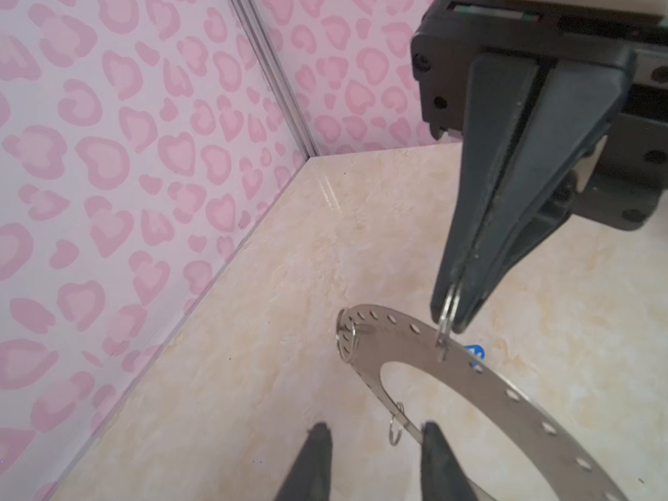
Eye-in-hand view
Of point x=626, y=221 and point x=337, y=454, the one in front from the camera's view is point x=626, y=221.
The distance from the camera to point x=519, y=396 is 9.2 centimeters.
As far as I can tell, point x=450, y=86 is 13.5 centimeters from the camera.
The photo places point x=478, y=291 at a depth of 10.1 centimeters.
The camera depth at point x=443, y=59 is 12.5 centimeters.
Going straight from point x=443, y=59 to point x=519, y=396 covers 10.7 centimeters.
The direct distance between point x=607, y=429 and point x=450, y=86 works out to 32.4 centimeters.
